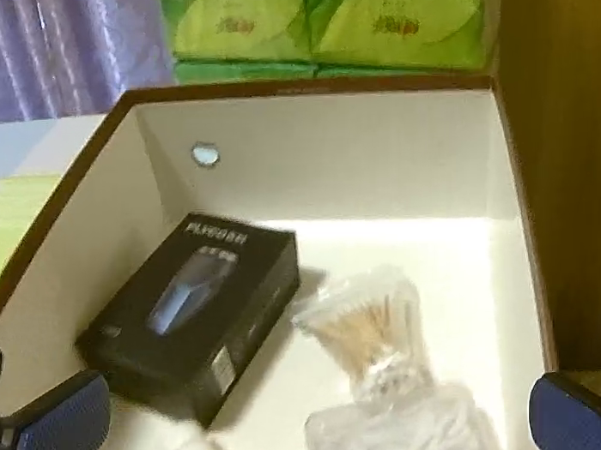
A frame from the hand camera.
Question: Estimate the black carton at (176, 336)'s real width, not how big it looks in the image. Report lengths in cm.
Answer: 8.7 cm

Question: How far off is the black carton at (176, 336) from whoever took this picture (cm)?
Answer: 34.1 cm

